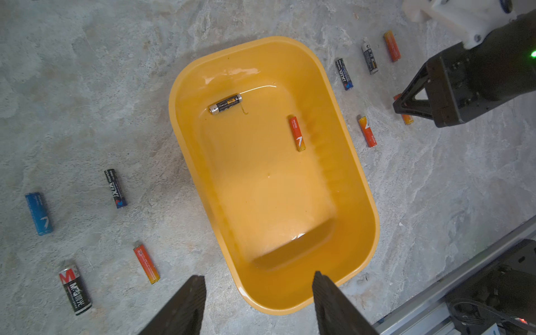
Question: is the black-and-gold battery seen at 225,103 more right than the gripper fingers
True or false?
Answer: False

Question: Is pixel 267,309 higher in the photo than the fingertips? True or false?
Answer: False

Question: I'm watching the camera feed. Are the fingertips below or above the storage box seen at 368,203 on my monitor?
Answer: Below

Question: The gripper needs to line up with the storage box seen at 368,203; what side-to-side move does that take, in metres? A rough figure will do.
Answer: Right by 0.12 m

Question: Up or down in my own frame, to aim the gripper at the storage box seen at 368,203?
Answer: Down

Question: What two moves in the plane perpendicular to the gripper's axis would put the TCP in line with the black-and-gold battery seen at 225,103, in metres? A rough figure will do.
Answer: Left by 0.04 m / up by 0.06 m

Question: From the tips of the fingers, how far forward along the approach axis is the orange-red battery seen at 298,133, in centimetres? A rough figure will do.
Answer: 18 cm

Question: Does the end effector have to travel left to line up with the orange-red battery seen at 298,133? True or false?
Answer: False

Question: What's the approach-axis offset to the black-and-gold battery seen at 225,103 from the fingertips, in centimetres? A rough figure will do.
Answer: 18 cm

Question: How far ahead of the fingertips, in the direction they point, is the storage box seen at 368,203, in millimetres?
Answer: 108 mm

